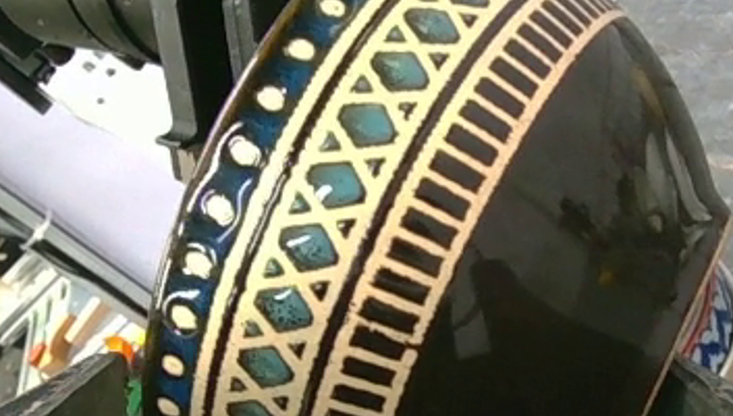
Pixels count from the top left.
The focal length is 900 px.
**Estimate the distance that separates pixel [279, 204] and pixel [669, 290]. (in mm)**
54

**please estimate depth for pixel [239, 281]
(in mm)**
106

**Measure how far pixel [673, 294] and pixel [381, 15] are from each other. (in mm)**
54

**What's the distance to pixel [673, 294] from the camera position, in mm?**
120

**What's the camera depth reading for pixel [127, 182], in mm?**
809

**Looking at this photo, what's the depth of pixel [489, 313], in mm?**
106

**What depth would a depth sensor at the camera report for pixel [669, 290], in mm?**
120

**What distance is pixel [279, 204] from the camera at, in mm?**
105

